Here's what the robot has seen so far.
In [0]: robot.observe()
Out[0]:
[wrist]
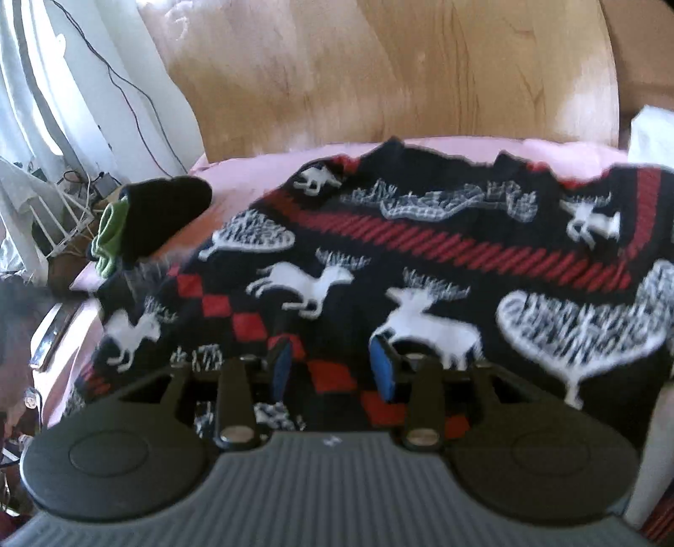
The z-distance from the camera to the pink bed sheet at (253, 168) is 460mm.
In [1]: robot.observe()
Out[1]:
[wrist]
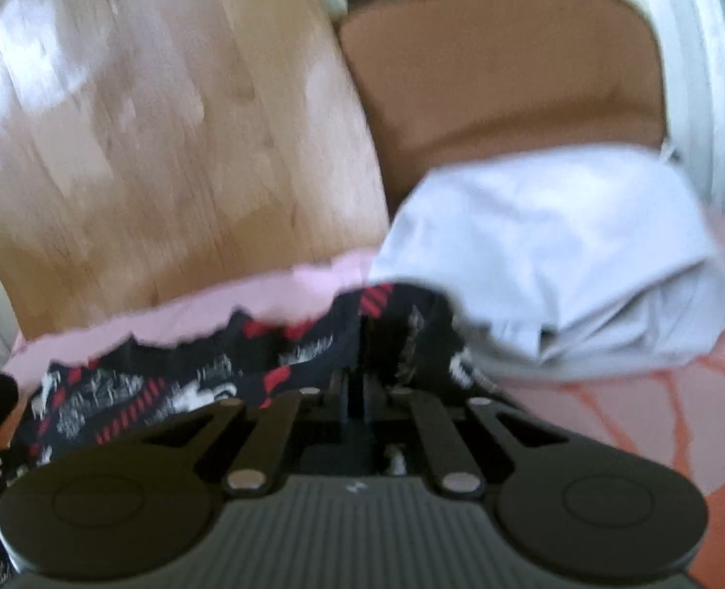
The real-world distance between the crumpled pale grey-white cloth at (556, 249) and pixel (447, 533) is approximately 148mm.
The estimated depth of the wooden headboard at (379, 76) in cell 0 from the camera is 356mm.
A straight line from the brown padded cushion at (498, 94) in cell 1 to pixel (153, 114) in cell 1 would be 323mm long.
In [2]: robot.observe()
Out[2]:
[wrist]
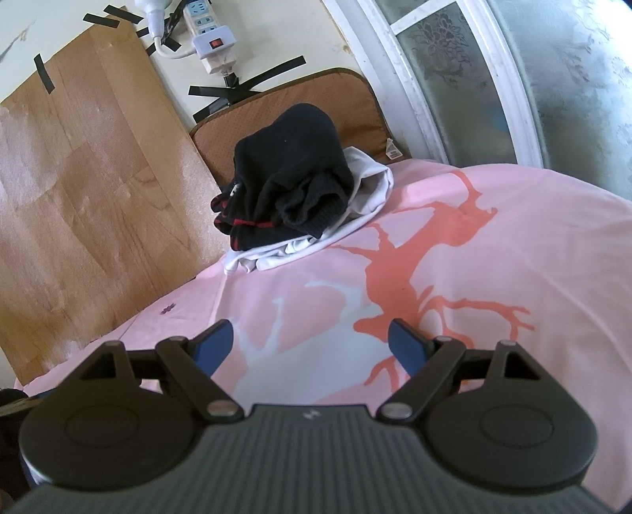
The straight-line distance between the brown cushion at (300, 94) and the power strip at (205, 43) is 170mm.
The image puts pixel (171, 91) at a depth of 340mm.
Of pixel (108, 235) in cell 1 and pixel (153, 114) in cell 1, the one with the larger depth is pixel (108, 235) in cell 1.
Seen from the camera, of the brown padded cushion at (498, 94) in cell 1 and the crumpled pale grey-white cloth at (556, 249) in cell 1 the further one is the brown padded cushion.
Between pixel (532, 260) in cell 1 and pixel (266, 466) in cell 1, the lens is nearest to pixel (266, 466) in cell 1.
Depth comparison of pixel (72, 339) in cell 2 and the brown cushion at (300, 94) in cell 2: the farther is pixel (72, 339) in cell 2.
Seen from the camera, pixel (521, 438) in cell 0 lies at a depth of 51mm.
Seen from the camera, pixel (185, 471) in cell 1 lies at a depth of 57mm.
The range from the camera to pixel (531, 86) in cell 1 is 204mm.
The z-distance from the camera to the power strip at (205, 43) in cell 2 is 319mm.
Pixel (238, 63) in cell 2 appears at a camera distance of 352mm.
